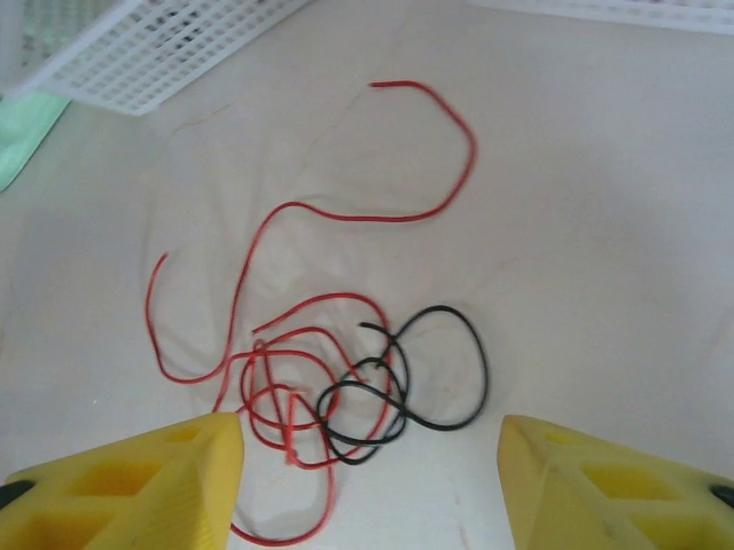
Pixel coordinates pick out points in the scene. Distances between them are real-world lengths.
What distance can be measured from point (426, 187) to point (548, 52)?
10.8 centimetres

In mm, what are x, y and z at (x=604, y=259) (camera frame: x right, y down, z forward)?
(124, -8, 231)

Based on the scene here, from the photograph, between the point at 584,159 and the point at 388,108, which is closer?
the point at 584,159

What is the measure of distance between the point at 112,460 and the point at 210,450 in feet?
0.049

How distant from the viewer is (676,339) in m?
0.209

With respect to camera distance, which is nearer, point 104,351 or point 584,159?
point 584,159

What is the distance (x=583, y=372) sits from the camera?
0.732ft

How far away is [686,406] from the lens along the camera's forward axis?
20.2cm

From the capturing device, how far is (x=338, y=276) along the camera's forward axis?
0.976ft

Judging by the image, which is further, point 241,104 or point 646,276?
point 241,104

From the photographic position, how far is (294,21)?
0.372m

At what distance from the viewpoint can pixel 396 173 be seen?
0.974 feet

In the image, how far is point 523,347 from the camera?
0.238 metres

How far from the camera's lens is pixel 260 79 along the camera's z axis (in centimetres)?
37.4

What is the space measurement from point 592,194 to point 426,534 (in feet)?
0.664

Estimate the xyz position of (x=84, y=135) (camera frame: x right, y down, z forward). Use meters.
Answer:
(-0.299, -0.148, 0.475)

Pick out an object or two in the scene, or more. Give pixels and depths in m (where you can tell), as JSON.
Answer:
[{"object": "table", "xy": [596, 229], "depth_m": 0.236}, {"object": "red strand", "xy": [471, 149]}]
